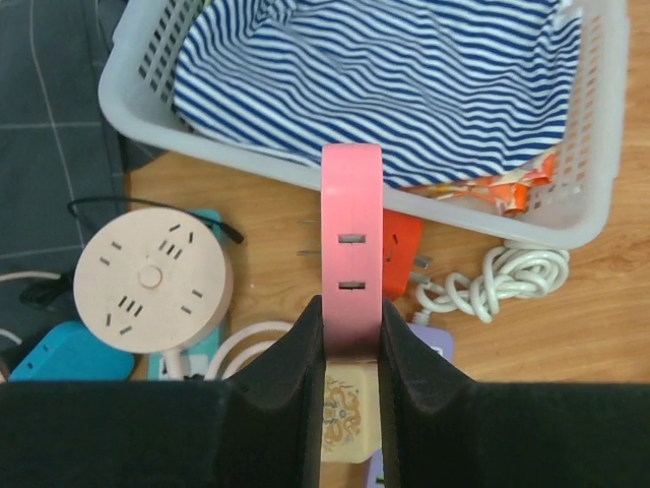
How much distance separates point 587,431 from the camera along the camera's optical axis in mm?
31

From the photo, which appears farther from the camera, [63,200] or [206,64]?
[63,200]

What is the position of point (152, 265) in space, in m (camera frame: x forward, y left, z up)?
(0.309, 0.117, -0.015)

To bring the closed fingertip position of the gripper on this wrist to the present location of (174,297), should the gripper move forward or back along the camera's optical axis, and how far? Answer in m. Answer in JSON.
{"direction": "forward", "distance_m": 0.155}

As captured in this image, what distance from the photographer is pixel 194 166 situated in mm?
393

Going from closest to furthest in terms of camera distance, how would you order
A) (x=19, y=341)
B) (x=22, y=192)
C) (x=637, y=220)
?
(x=19, y=341) < (x=22, y=192) < (x=637, y=220)

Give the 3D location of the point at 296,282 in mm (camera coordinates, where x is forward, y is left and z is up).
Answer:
(368, 23, -32)

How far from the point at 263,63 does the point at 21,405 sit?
0.353m

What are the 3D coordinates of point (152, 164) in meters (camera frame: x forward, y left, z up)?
(0.393, 0.149, 0.069)

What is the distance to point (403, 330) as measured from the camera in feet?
0.357

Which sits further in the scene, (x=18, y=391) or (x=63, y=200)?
(x=63, y=200)

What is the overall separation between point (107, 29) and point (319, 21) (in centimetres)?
16.7

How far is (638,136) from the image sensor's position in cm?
41.6

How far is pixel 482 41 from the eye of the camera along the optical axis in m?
0.376

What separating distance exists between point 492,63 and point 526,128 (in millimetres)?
72

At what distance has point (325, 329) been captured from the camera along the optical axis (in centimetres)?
11.8

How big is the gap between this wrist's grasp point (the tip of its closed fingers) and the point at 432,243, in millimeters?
246

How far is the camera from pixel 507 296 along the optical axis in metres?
0.337

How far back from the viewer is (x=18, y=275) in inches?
13.60

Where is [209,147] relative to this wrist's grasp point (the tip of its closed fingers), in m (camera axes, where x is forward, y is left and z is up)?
(0.137, 0.083, 0.081)

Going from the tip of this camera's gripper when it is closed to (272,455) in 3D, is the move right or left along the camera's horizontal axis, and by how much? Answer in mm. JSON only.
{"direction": "left", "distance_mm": 17}

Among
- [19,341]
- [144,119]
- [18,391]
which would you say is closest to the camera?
[18,391]

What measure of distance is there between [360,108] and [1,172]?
0.275 metres

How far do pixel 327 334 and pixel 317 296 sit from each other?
0.028 metres

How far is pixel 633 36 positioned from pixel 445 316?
14.90 inches

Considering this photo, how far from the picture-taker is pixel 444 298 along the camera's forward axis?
0.346m
